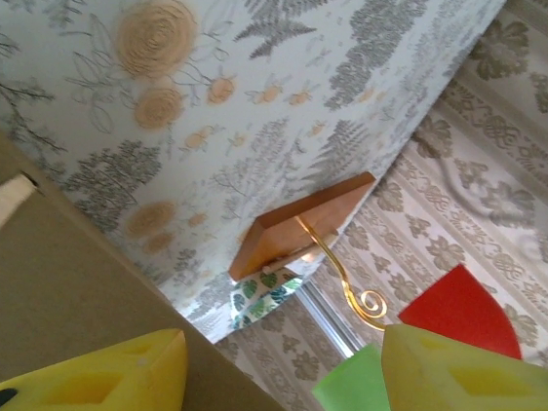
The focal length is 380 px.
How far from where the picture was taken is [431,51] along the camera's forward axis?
0.364 meters

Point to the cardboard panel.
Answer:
(49,291)

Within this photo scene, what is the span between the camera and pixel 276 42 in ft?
0.731

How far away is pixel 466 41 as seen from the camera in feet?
1.309

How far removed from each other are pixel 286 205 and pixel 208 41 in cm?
26.6

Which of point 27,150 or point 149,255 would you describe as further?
point 149,255

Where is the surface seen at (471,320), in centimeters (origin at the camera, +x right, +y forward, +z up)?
(17.2, 32.7, -10.1)

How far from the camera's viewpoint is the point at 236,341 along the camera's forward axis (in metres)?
0.886

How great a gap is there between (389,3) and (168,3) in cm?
16.9

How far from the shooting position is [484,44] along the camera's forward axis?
16.93 inches

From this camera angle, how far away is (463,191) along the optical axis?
0.530 m

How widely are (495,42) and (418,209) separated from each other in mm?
268

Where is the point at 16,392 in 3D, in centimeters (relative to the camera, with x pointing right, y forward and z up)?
(-4.2, 6.1, -3.0)

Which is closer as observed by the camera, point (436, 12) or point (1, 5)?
point (1, 5)

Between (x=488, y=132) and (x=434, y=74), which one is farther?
(x=488, y=132)

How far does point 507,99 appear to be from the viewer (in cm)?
43.5

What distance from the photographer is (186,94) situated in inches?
8.30

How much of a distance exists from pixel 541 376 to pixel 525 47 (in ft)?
1.479
